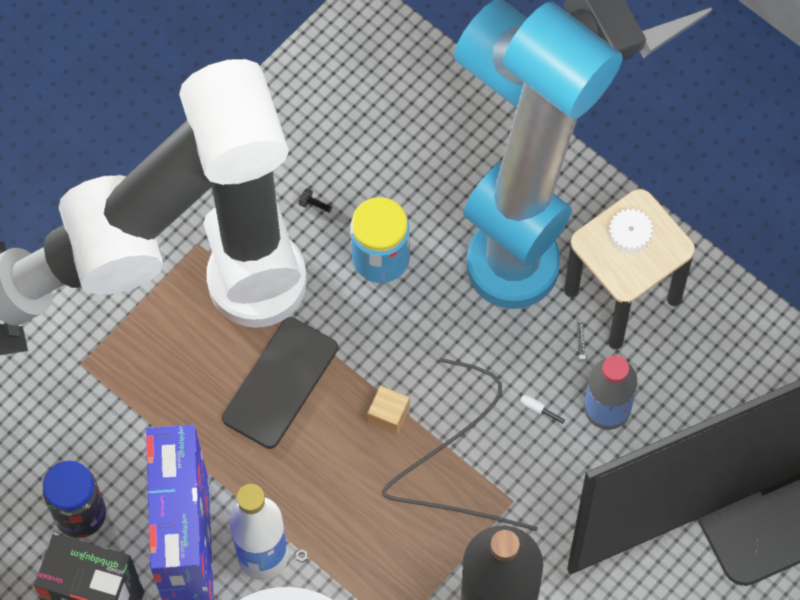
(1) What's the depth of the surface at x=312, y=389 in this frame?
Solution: 3.04 meters, roughly.
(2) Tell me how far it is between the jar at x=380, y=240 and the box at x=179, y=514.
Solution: Estimated: 0.44 meters.
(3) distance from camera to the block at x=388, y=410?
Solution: That's 3.00 meters.
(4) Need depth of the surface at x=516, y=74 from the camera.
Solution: 2.69 meters from the camera.
